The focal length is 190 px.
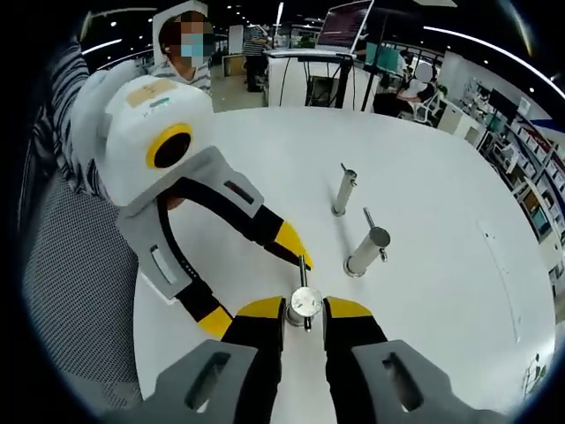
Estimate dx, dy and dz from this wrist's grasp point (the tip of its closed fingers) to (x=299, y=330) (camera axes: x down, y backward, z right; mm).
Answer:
(41, -20, 1)

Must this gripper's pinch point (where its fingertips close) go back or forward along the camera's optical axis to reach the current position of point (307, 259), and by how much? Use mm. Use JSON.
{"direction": "forward", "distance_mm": 29}

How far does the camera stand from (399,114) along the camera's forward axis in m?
1.71

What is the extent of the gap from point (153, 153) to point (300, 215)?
0.18m

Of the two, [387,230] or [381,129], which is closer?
[387,230]

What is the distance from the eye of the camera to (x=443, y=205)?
0.26 metres

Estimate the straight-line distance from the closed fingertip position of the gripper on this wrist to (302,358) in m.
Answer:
0.06

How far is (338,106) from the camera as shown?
707 millimetres

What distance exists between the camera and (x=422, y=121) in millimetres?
1740

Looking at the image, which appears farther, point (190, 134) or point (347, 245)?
point (347, 245)

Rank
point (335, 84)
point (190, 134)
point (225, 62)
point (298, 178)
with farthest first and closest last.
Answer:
point (225, 62) > point (335, 84) > point (298, 178) > point (190, 134)

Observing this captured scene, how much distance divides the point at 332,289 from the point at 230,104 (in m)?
3.09

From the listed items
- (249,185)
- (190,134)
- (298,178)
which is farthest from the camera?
(298,178)

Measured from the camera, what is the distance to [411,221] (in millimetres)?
232

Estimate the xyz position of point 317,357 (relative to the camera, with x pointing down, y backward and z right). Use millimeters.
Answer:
(124, -130, 21)

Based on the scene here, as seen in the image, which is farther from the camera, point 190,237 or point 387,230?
point 387,230

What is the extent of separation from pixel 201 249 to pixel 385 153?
1.211 feet

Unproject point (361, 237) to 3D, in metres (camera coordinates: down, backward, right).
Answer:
(0.025, -0.211, 0.080)

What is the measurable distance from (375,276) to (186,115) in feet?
0.69

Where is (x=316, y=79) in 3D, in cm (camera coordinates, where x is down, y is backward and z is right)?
(-165.1, -182.0, 27.2)

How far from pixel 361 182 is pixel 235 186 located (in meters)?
0.20

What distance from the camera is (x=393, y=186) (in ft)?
0.90

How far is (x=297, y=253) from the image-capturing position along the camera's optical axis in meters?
0.15

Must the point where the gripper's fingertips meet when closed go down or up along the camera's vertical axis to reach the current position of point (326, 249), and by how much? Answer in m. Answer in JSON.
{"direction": "up", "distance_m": 0.026}

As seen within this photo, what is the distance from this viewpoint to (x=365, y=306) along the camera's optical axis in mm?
161

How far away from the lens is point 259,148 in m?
0.31

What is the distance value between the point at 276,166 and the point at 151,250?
0.23 metres
